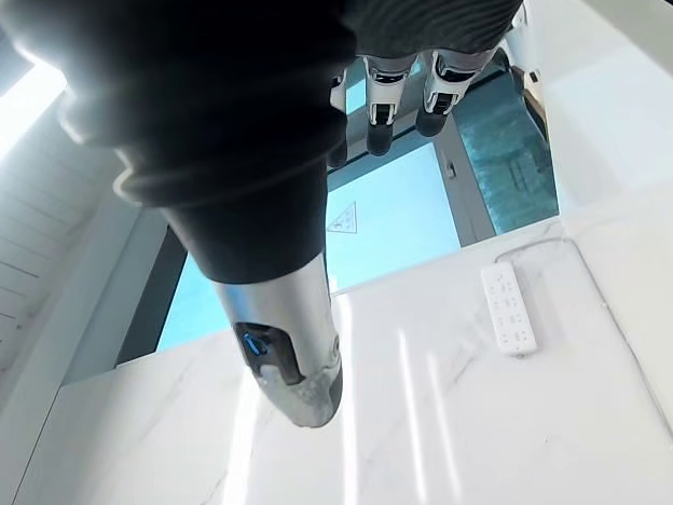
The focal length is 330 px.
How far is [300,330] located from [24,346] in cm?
177.9

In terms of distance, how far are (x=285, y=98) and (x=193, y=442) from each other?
1.03 metres

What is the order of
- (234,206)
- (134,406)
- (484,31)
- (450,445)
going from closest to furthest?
(234,206), (484,31), (450,445), (134,406)

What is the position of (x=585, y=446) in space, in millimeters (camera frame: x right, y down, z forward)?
(393, 307, 509)

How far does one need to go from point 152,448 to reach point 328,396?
1083mm

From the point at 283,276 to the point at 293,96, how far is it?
3.6cm

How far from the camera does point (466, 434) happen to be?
0.59 meters

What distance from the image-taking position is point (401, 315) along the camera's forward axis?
77.8 cm

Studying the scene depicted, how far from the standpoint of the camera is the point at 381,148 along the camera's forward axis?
0.21 meters

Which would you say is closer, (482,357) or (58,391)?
(482,357)

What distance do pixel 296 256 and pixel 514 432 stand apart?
0.66m

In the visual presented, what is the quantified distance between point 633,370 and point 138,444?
118.9cm

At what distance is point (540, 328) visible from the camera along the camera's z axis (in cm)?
62.7

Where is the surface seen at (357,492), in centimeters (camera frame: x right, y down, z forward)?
(4.2, 47.5, 62.7)

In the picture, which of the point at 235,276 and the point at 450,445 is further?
the point at 450,445

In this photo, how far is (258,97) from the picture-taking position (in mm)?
51

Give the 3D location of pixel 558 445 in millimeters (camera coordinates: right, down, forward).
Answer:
(362, 315, 526)

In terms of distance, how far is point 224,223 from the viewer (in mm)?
61

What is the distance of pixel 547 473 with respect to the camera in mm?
514

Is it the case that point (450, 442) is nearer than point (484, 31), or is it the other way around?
point (484, 31)

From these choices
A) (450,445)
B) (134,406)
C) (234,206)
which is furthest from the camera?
(134,406)

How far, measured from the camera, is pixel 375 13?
0.08m

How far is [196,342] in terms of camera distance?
1.00 meters
